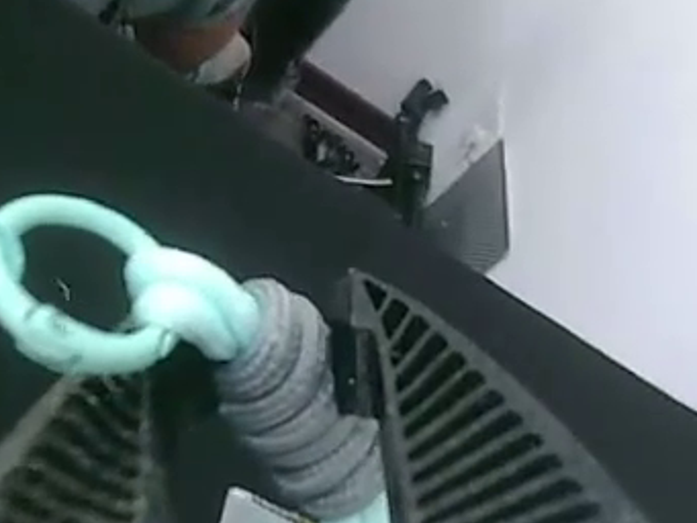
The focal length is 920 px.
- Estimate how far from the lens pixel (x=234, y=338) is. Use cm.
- Close to 11.6 cm.
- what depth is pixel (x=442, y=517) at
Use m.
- I'd say 0.093 m.
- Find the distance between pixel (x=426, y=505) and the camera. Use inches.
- Looks like 3.7 in.
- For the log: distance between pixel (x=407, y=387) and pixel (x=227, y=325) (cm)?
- My estimate is 2.4 cm.
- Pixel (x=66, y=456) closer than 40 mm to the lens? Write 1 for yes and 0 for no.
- 0
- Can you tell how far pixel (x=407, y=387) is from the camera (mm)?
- Pixel (x=407, y=387) sits about 111 mm away.
